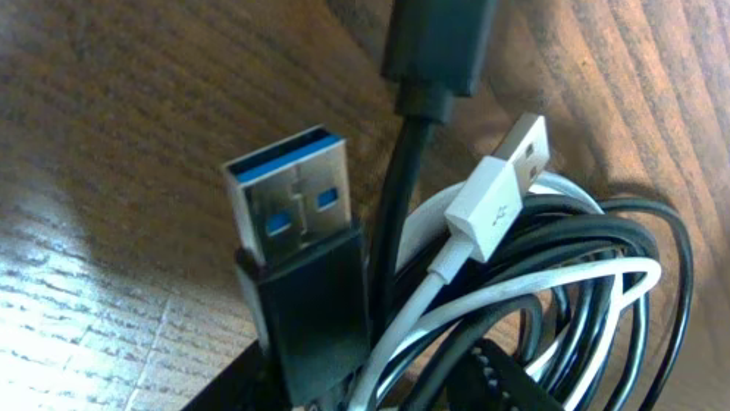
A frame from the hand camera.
Query: What's the distance to the point at column 163, row 395 from the camera position?
Result: 0.105 metres
Query: How far back from the lens is the point at column 407, row 163?
Result: 0.078 metres
Query: distance from camera to the point at column 713, row 259?
Result: 0.207 metres
Query: How much greater is the camera distance to the point at column 141, row 372 than to the point at column 294, row 264?
Result: 0.033 metres
Query: Could you work out the distance between the point at column 295, row 360 and the point at column 44, row 300?
Result: 0.047 metres
Query: camera to the point at column 44, row 300 distance pls
Result: 0.085 metres
